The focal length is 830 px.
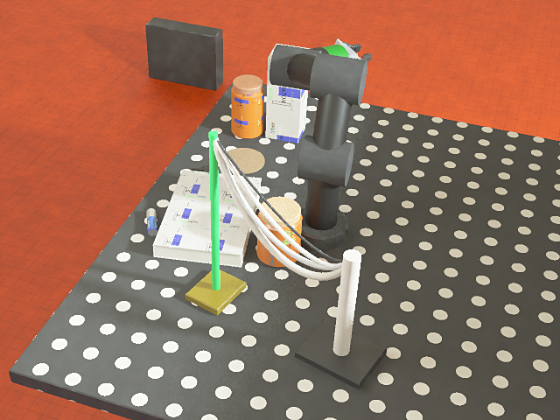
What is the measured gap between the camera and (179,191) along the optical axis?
5.405 ft

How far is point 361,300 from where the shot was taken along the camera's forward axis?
57.63 inches

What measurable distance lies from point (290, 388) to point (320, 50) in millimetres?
690

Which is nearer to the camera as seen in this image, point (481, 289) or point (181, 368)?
point (181, 368)

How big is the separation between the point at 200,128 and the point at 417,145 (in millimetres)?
493

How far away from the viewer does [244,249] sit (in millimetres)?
1550

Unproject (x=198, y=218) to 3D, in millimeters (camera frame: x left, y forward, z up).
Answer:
(157, 1581, -16)

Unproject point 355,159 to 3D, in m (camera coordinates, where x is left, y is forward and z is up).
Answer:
(-0.165, 1.810, 0.110)

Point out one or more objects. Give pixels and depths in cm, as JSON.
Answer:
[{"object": "battery", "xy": [151, 222], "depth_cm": 158.5}, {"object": "coaster", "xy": [247, 159], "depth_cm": 178.8}, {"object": "jar", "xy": [247, 107], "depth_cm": 180.1}, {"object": "book", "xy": [193, 221], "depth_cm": 157.3}]

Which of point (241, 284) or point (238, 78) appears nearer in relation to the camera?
point (241, 284)

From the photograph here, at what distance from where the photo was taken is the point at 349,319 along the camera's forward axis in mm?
1290

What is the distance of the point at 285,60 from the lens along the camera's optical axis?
159.1 centimetres

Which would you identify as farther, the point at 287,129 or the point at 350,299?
the point at 287,129

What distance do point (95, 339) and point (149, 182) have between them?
1.40 metres

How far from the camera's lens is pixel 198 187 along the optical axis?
5.442ft

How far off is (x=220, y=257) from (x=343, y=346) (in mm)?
312

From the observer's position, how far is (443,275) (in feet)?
5.00

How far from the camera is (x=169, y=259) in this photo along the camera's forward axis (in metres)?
1.53
